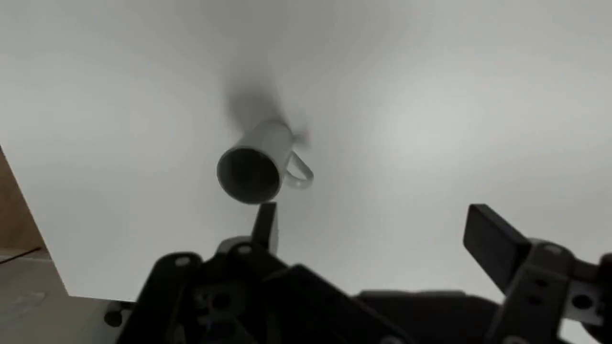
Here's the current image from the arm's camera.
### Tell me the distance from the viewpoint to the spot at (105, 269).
Approx. 757 mm.

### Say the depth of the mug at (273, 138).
Approx. 476 mm.

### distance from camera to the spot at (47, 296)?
Approx. 1749 mm.

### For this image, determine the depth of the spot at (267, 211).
Approx. 146 mm.

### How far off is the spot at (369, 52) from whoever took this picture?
Approx. 477 mm.

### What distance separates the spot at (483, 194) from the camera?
Approx. 554 mm.

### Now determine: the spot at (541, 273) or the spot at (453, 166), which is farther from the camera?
The spot at (453, 166).

